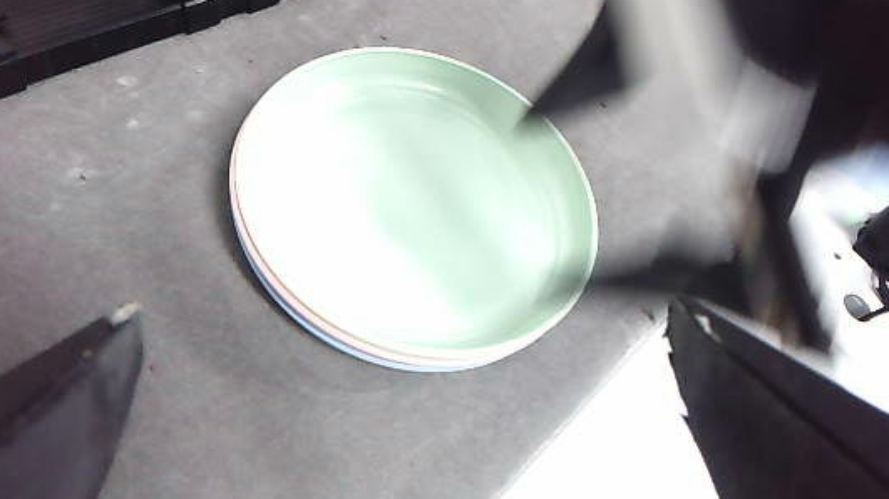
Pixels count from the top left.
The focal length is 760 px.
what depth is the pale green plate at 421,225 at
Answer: 0.441 metres
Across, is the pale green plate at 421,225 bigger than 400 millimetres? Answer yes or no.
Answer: no
